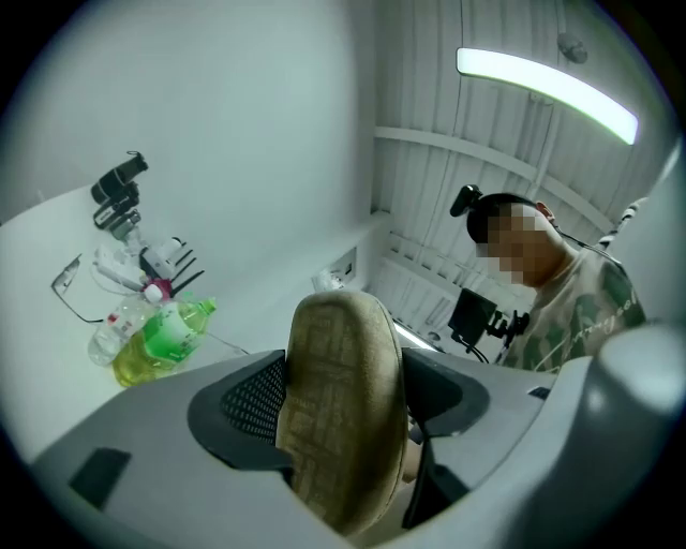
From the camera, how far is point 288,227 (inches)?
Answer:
46.7 in.
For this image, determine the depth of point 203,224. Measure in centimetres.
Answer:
72.1 cm.
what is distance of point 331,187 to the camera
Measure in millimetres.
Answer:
1285 mm.
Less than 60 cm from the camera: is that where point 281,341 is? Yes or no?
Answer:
No.
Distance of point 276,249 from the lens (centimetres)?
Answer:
119.2 cm.
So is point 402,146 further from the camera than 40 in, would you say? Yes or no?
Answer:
Yes.
